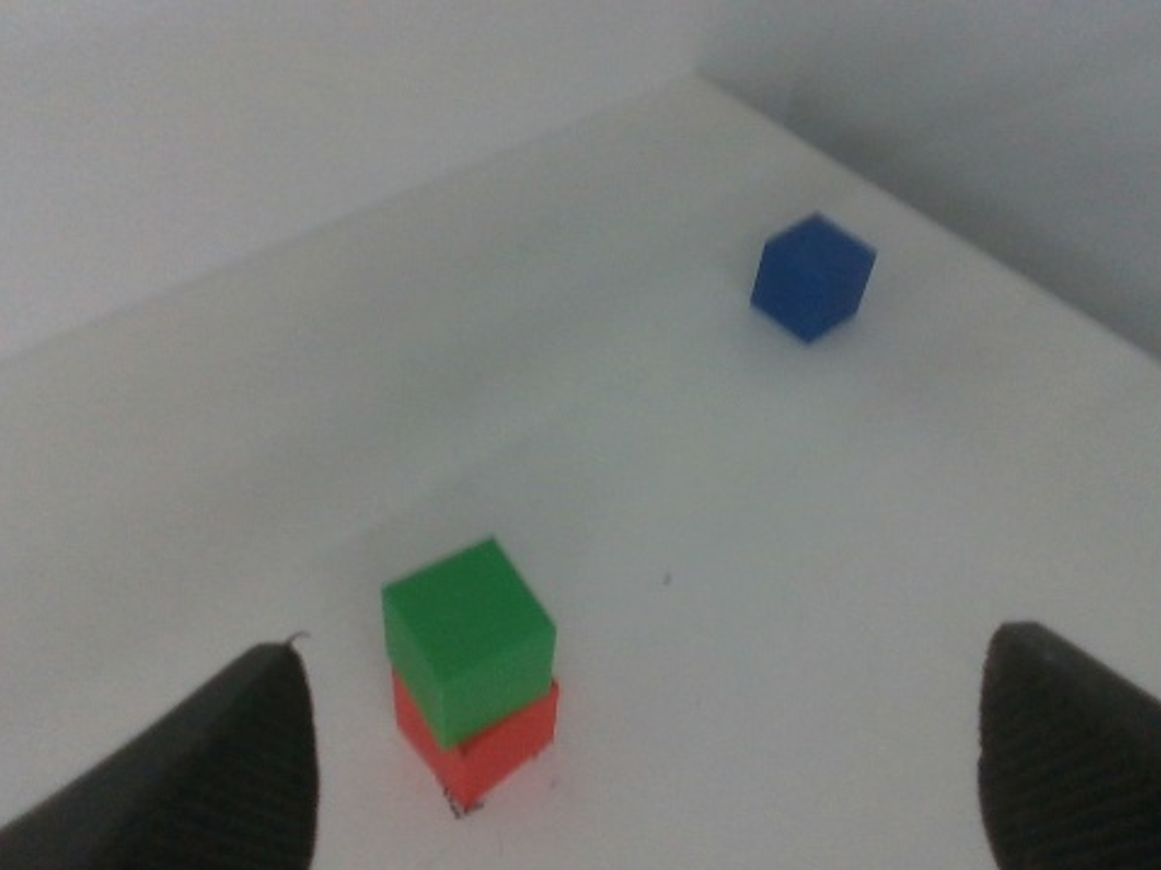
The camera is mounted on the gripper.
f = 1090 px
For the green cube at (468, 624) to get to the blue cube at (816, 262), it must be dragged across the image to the right.
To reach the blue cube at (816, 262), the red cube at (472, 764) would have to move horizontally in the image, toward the right.
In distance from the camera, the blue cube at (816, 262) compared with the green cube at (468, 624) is farther.
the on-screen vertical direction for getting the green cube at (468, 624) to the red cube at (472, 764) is down
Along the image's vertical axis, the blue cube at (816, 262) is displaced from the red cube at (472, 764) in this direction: up.
